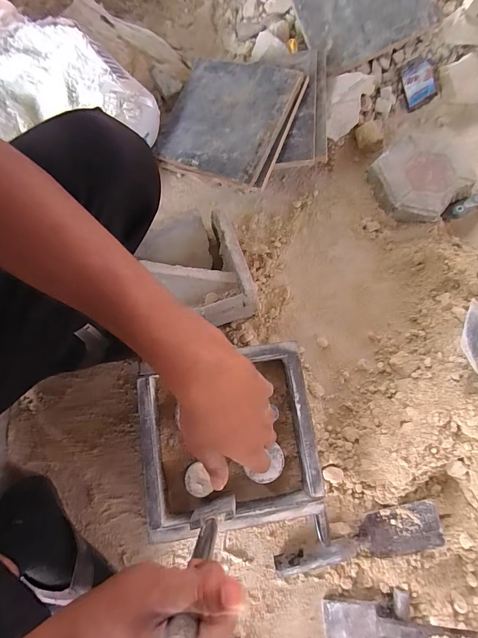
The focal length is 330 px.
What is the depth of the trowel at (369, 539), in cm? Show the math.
Opposite edges: (274, 557), (441, 524)
True span ≈ 27.1 cm
Apparent span = √((441 - 274)² + (557 - 524)²) = 170 px
Distance from the camera = focal length × true span / apparent span = 330 × 27.1 / 170 = 52.6 cm
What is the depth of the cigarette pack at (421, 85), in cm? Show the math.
Opposite edges: (414, 58), (425, 104)
True span ≈ 10.6 cm
Apparent span = √((425 - 414)² + (104 - 58)²) = 47 px
Distance from the camera = focal length × true span / apparent span = 330 × 10.6 / 47 = 74.4 cm
